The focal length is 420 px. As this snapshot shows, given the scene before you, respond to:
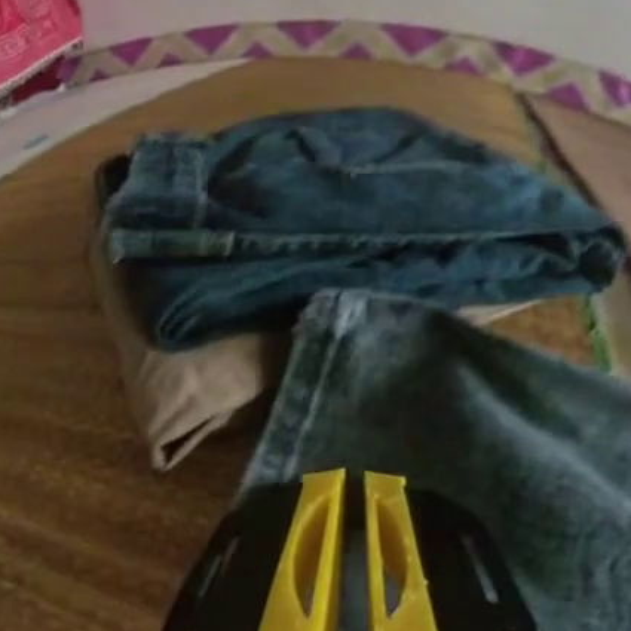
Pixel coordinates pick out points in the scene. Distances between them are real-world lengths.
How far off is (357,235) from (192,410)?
0.143m

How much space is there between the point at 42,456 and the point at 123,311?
11.4 centimetres

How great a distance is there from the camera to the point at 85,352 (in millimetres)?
321

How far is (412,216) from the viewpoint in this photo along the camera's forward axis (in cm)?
28.3

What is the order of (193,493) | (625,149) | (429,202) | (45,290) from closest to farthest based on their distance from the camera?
(193,493), (429,202), (45,290), (625,149)

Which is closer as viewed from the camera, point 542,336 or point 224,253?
point 224,253

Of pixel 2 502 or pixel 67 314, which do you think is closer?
pixel 2 502

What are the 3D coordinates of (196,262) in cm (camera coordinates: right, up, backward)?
(-6.8, 3.3, -24.8)

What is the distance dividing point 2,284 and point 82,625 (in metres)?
0.420

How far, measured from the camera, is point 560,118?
4.068ft

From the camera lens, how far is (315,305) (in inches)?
9.97

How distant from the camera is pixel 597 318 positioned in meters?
0.349

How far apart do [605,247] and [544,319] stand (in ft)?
0.301

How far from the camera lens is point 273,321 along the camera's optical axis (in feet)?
0.836

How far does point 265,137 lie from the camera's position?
39.3cm

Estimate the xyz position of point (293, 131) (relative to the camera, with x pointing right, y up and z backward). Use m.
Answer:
(-0.024, 0.182, -0.411)

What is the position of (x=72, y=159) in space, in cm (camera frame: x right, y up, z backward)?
(-48.2, 34.8, -78.7)

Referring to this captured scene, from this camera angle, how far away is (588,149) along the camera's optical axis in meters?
0.956

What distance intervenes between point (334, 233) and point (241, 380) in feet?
0.341

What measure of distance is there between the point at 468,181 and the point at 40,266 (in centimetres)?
44.6

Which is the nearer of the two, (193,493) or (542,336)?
(193,493)

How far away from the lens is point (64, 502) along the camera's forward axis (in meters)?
0.220

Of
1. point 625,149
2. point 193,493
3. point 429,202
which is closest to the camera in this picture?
point 193,493
